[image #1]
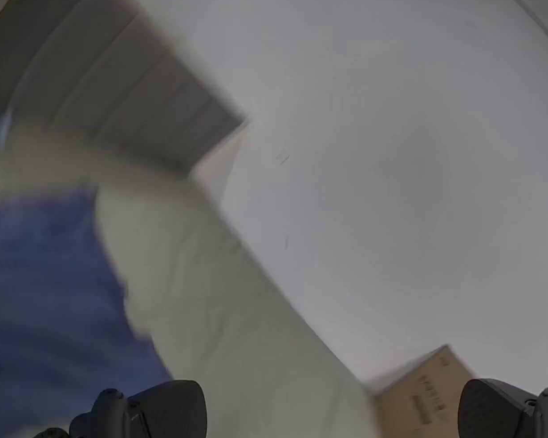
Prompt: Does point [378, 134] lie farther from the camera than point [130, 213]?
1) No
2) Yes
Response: 2) Yes

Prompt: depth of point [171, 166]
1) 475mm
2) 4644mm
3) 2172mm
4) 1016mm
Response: 4) 1016mm

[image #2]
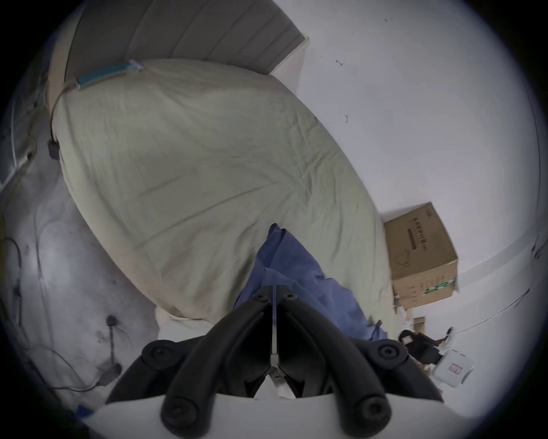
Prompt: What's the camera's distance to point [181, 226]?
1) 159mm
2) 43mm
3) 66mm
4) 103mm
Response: 1) 159mm

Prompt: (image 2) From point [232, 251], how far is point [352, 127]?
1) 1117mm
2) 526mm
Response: 1) 1117mm

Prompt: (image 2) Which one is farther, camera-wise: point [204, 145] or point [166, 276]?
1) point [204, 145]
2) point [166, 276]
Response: 1) point [204, 145]

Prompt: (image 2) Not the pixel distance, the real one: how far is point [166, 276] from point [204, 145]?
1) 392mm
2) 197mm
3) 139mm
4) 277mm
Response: 2) 197mm

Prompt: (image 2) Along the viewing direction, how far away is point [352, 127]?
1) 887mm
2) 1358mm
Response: 1) 887mm

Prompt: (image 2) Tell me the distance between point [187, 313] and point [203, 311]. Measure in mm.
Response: 19mm.

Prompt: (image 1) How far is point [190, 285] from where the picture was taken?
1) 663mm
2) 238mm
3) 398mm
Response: 1) 663mm

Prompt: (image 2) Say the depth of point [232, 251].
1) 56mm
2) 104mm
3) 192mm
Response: 3) 192mm

